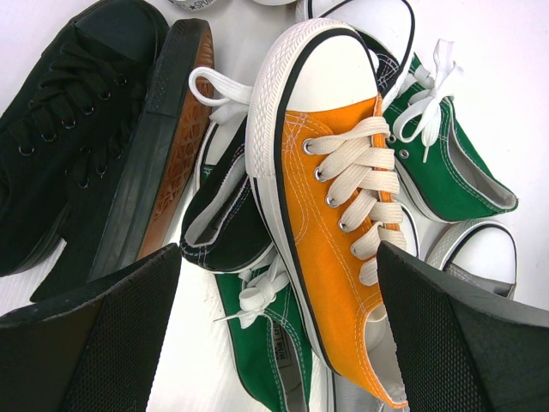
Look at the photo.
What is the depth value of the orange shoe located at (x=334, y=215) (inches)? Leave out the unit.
7.7
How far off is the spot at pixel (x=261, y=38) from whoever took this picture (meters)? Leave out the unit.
0.308
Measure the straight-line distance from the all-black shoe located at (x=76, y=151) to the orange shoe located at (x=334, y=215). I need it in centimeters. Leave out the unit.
19.4
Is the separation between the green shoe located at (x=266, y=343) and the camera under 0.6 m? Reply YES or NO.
YES
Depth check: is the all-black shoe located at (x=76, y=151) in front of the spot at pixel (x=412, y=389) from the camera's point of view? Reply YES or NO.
NO
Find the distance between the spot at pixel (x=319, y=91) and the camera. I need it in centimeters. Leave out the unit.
17.4
